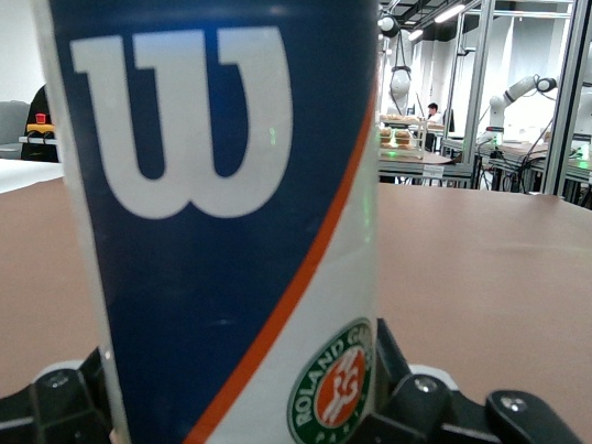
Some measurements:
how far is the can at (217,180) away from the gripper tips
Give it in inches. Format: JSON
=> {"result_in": 4.3}
